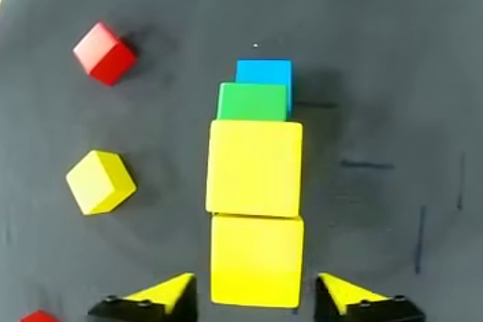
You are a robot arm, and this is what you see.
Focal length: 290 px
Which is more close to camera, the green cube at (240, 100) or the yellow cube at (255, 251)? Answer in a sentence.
That's the yellow cube.
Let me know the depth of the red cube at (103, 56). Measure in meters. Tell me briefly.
Maybe 0.159 metres.
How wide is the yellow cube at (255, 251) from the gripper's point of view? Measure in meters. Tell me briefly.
Roughly 0.030 metres.
